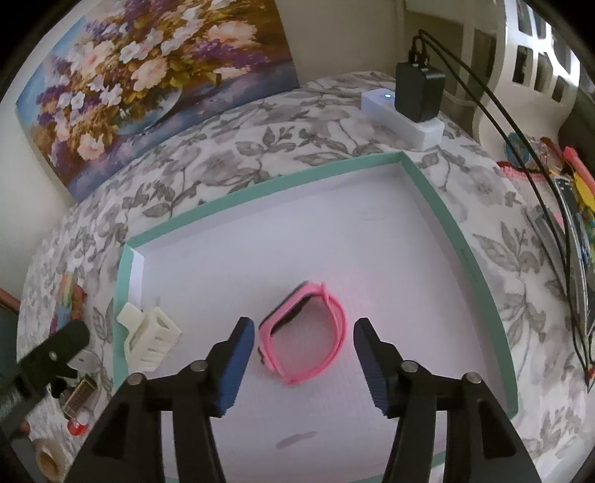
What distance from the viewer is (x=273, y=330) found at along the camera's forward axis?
147 mm

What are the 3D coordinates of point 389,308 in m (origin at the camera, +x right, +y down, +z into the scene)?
(0.062, 0.032, 0.149)

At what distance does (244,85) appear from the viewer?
0.995 feet

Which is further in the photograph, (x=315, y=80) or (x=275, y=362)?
(x=315, y=80)

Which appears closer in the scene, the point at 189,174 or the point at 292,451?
the point at 292,451

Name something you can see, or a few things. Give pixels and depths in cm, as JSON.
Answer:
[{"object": "black charger", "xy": [417, 97], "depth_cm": 16.9}, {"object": "clip", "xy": [149, 336], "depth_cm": 13.7}, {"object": "pink smartwatch", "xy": [337, 327], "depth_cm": 13.7}, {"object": "tray", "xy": [439, 208], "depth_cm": 15.1}]

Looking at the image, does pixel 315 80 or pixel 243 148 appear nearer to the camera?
pixel 243 148

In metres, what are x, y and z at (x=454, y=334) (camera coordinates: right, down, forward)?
(0.109, 0.052, 0.131)

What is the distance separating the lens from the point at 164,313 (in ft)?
0.555

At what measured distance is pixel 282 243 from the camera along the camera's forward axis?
186 mm

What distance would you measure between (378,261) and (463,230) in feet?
0.294

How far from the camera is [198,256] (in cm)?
19.6

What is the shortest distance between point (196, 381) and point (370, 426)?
0.117 meters

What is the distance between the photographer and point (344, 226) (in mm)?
183

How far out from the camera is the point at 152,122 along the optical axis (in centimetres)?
30.2

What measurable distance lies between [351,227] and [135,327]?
7.97 inches

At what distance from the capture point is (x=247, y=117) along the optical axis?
0.993ft

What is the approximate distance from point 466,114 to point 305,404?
0.469 metres
